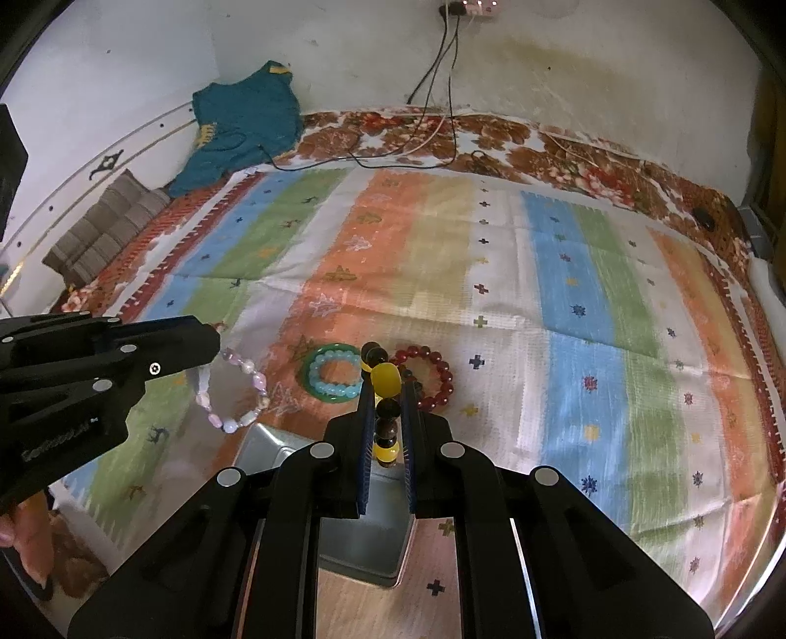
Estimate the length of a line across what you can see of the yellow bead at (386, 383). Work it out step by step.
True size ~ 1.4 cm
Endpoints: (381, 363), (390, 397)
Size in the image = sqrt((390 - 381)**2 + (397 - 363)**2) = 35 px
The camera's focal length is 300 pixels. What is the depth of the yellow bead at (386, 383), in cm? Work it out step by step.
Depth = focal length * true size / size in the image = 300 * 1.4 / 35 = 12.0 cm
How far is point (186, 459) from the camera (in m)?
0.236
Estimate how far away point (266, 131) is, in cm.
73.4
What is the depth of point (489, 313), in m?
0.353
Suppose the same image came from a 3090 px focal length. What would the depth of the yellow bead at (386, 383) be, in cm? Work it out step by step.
Depth = focal length * true size / size in the image = 3090 * 1.4 / 35 = 123.6 cm
